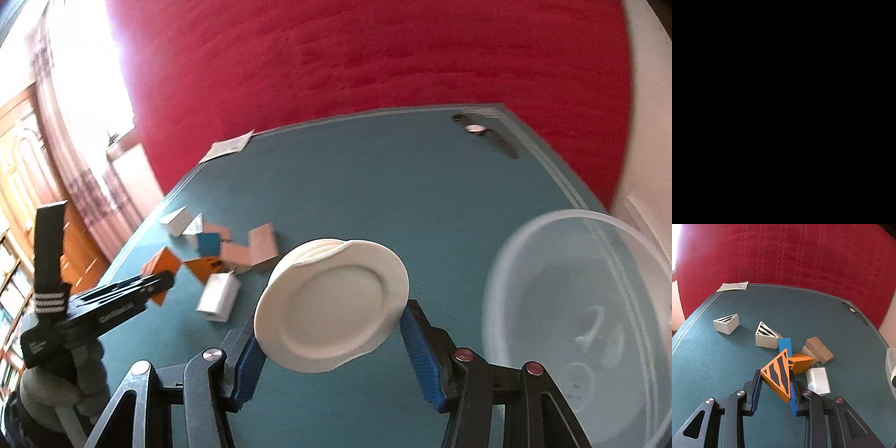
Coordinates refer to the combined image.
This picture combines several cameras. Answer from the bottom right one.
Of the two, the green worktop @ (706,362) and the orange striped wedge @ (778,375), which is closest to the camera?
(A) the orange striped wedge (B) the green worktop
A
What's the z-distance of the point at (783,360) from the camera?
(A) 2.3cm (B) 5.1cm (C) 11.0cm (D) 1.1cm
C
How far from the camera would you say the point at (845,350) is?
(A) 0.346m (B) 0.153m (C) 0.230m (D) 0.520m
C
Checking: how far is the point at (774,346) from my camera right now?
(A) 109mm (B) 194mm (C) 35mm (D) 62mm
B
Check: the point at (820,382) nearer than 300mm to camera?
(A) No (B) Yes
B
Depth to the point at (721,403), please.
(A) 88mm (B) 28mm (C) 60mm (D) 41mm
C
